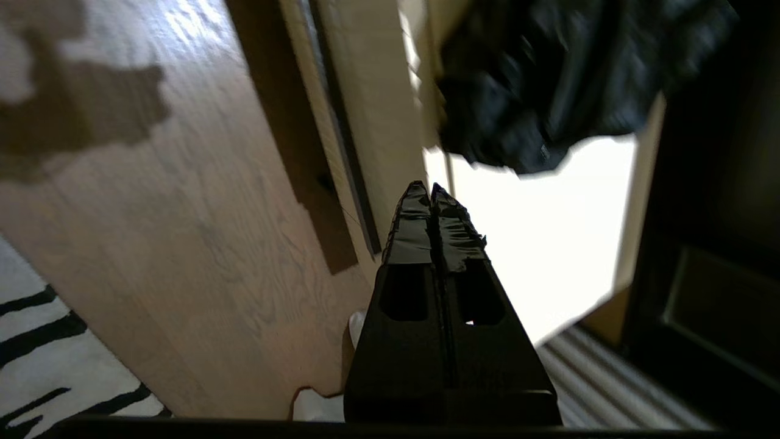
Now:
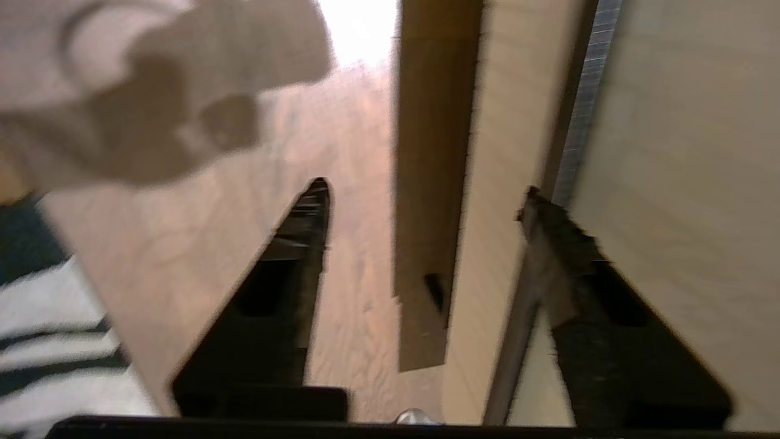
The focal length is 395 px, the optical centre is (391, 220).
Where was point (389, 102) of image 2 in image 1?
[228, 32]
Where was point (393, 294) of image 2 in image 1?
[298, 201]
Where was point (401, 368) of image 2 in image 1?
[332, 271]
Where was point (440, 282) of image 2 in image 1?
[330, 178]
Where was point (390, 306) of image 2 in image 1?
[299, 213]
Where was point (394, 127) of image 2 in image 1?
[240, 51]
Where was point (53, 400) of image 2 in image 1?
[24, 381]
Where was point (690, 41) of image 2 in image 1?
out of view
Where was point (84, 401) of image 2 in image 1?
[55, 375]
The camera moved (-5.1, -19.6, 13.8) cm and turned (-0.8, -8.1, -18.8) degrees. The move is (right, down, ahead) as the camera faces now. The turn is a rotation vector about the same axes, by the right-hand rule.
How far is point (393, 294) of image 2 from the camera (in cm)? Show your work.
Match in image 1: (298, 201)
Lens distortion: small
Corrected for the turn = (298, 201) rotated by (0.8, 8.1, 18.8) degrees = (366, 177)
Parallax in y = 177 − 294 = -117 px
Pixels from centre = 177 − 220 = -43 px
Depth = (focal length × move down − pixels from centre × move ahead) ÷ parallax = (395 × (-19.6) − (-43) × 13.8) ÷ (-117) = (-7742 − (-593.4)) ÷ (-117) = -7148.6 ÷ (-117) = 61.1 cm
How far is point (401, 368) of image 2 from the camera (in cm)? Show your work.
Match in image 1: (332, 271)
Lens distortion: small
Corrected for the turn = (332, 271) rotated by (0.8, 8.1, 18.8) degrees = (375, 252)
Parallax in y = 252 − 368 = -116 px
Pixels from centre = 252 − 220 = 32 px
Depth = (focal length × move down − pixels from centre × move ahead) ÷ parallax = (395 × (-19.6) − 32 × 13.8) ÷ (-116) = (-7742 − 441.6) ÷ (-116) = -8183.6 ÷ (-116) = 70.5 cm
